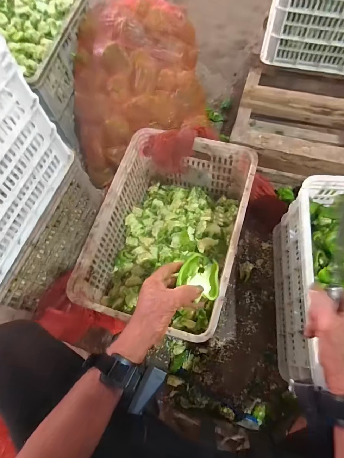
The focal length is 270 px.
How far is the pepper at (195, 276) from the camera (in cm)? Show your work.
Edge pixels: (179, 270), (218, 289)
Real span ~ 7.4 cm
Apparent span = sqrt((218 - 179)**2 + (289 - 270)**2) = 43 px
Depth = focal length * real span / apparent span = 270 * 7.4 / 43 = 46.5 cm
